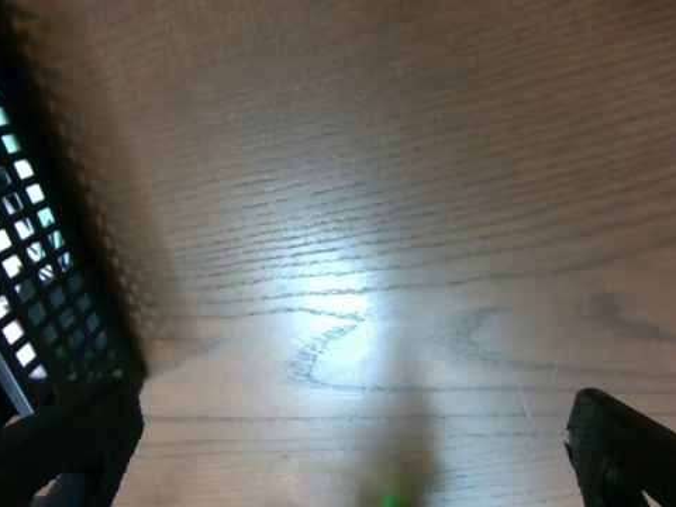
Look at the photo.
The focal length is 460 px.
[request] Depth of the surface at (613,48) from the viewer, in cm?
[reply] 18 cm
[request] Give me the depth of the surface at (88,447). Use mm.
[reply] 81 mm
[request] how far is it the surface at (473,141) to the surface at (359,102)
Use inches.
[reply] 2 in
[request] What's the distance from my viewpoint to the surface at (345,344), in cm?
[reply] 26 cm
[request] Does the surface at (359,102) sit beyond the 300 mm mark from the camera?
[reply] no
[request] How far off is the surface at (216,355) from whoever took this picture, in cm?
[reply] 28 cm
